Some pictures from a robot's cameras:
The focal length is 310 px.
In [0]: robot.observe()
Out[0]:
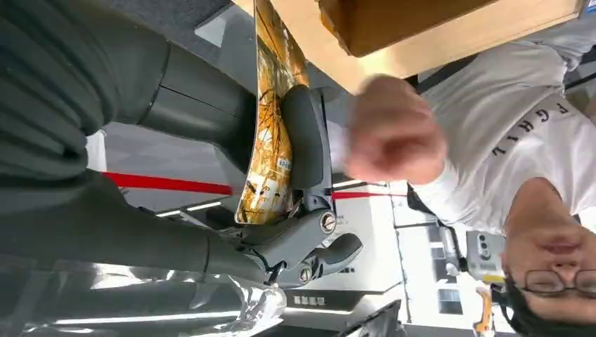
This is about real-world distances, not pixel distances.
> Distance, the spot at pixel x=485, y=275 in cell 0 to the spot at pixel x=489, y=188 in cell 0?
Around 1212 millimetres.
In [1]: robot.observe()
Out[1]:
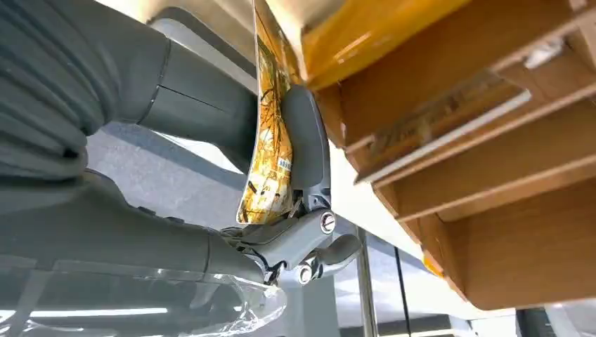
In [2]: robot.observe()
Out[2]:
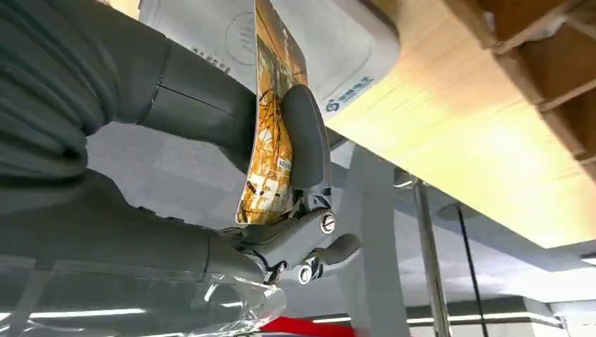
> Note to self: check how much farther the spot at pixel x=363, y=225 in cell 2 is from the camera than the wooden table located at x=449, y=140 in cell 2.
Around 1039 millimetres.
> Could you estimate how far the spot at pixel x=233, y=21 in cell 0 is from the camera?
Around 1543 millimetres.
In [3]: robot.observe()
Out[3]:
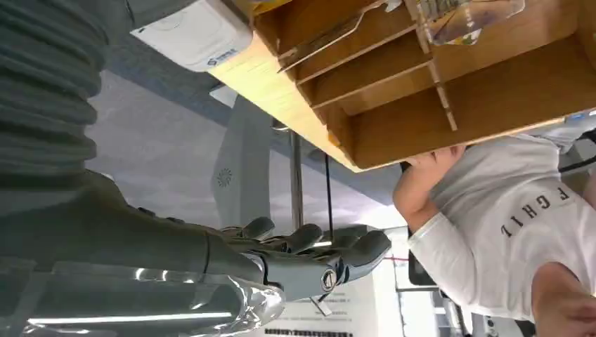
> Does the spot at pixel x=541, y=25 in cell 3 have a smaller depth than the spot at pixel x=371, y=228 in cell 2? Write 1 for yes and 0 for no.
1
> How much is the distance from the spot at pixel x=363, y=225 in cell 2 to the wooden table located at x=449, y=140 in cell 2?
Around 1082 millimetres.
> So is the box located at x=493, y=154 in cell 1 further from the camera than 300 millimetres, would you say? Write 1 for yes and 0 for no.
0
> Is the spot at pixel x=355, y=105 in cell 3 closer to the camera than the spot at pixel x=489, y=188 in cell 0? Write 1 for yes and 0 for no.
1
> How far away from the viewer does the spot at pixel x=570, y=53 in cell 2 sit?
Around 102 millimetres.
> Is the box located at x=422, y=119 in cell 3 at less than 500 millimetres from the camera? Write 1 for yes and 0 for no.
1
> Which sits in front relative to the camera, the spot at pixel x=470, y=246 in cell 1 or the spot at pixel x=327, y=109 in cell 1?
The spot at pixel x=327, y=109 in cell 1.
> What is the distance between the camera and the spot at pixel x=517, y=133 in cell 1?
Around 153 millimetres.
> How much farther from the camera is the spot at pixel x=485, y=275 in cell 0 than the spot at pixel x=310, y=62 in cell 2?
1499 millimetres.
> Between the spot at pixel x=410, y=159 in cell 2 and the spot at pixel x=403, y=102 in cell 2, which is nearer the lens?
The spot at pixel x=403, y=102 in cell 2.
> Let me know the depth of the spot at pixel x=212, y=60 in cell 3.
Around 320 millimetres.
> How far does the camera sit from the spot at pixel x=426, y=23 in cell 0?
Around 253 millimetres.
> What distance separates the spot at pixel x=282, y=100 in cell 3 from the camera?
Around 439 millimetres.
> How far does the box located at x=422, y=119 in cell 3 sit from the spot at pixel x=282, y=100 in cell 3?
Around 214 millimetres.
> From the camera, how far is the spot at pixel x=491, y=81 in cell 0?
Around 812 millimetres.
